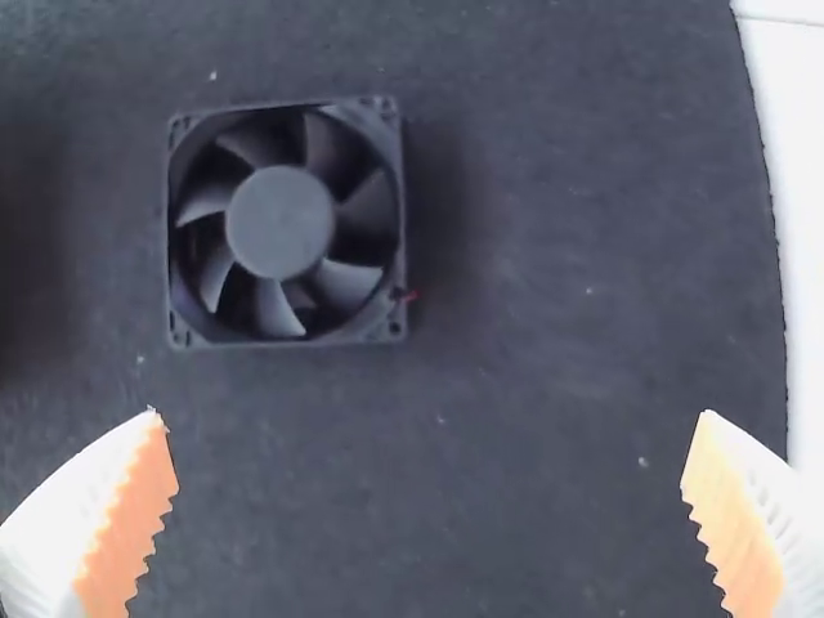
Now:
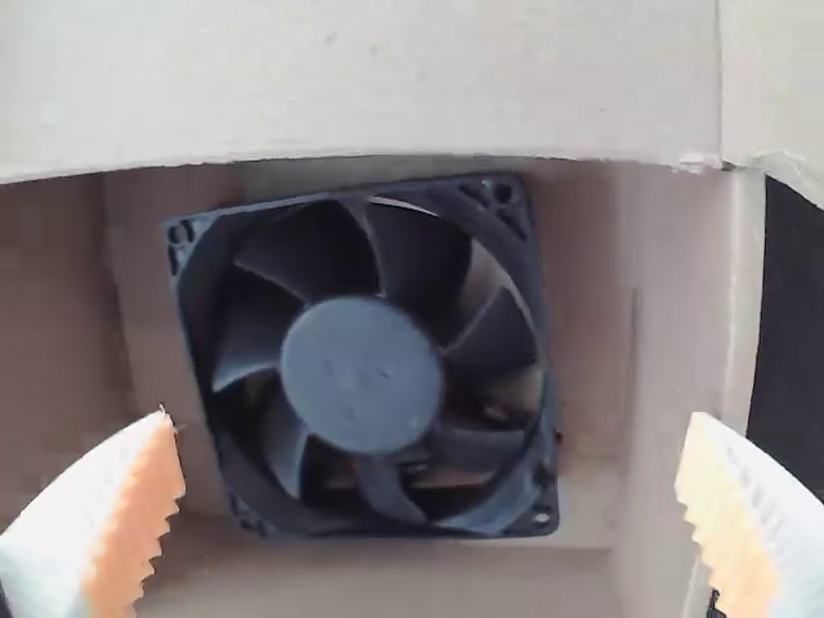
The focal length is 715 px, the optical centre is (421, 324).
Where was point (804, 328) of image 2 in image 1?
[47, 233]
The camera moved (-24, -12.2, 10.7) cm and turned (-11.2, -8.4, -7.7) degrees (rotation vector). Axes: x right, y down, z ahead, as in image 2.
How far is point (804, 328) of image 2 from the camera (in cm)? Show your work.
Same point in image 1: (47, 233)
Lens distortion: too large to triangulate
Depth ≈ 18.8 cm
